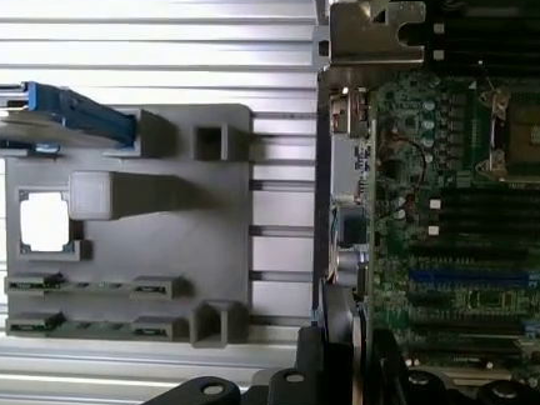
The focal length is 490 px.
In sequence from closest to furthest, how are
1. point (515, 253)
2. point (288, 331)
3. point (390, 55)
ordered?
point (390, 55)
point (515, 253)
point (288, 331)

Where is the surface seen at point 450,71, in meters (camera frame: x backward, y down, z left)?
(-0.383, -0.104, -0.144)

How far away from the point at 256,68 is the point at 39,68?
19.5 centimetres

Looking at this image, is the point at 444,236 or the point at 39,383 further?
the point at 39,383

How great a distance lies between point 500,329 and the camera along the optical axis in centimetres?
38.5

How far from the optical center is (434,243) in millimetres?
391

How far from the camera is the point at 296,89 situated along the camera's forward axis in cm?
42.4

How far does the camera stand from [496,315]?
1.265ft

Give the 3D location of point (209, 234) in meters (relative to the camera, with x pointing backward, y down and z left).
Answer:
(-0.429, 0.028, 0.052)

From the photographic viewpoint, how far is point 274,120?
428 millimetres

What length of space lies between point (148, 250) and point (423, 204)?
238 millimetres

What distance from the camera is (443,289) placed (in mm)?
392

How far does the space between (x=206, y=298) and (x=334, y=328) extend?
0.30 meters

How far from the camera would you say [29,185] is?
0.44 metres

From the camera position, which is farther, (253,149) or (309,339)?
(253,149)

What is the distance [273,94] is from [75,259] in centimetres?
22.1

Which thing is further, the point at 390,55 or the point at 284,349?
the point at 284,349

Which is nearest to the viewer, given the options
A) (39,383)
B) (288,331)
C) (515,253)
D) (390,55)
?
(390,55)

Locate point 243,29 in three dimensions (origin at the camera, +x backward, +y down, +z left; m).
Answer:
(-0.429, -0.148, 0.022)

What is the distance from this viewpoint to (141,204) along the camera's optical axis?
0.36 meters

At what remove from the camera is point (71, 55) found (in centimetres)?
45.0

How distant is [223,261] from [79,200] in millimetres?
160

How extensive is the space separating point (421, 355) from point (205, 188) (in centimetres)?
23.0
